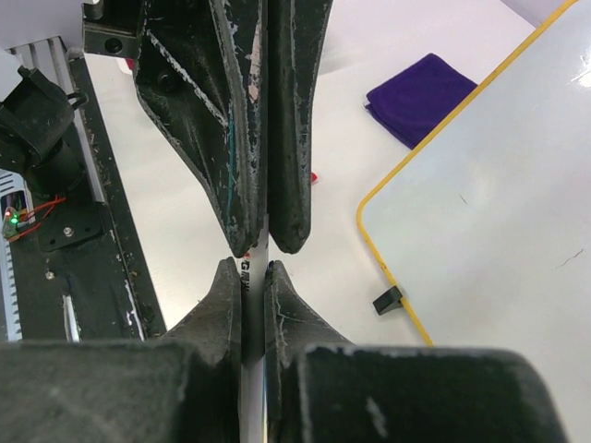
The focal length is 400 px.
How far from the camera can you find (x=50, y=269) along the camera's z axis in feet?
1.363

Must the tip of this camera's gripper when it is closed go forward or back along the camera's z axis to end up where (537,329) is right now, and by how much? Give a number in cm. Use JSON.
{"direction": "forward", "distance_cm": 17.0}

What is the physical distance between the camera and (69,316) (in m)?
0.392

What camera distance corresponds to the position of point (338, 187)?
500 mm

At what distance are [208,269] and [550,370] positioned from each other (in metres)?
0.316

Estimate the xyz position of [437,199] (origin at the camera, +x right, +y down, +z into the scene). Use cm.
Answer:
(13.1, -2.0, 38.4)

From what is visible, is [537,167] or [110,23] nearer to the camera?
[110,23]

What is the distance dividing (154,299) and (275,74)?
35.9 centimetres

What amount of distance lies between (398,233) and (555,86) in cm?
17.5

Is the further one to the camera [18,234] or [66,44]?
[66,44]

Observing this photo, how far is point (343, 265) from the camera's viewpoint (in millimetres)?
445

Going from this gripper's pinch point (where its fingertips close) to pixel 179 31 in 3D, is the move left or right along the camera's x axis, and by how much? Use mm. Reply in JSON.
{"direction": "left", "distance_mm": 23}

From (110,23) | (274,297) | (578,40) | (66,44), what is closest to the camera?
(274,297)

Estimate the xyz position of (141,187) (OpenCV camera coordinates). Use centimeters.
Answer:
(-19.4, -4.2, 48.7)

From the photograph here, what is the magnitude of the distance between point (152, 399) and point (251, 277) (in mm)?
87

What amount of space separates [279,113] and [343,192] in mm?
392

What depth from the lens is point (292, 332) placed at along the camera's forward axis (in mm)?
82

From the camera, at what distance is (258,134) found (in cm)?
10.5

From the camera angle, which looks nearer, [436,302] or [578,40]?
[578,40]

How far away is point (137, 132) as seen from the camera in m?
0.534

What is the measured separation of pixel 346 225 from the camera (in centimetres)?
47.3

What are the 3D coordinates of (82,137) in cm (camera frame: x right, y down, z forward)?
(-29.3, -11.6, 52.3)

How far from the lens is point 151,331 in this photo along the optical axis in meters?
0.395

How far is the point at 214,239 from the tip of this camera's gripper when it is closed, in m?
0.315

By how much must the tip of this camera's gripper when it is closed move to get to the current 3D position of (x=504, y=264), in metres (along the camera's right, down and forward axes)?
(0.184, 0.018, 0.190)

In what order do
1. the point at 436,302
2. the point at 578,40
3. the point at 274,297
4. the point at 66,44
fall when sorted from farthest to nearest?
1. the point at 66,44
2. the point at 436,302
3. the point at 578,40
4. the point at 274,297

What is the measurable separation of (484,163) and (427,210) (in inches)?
2.53
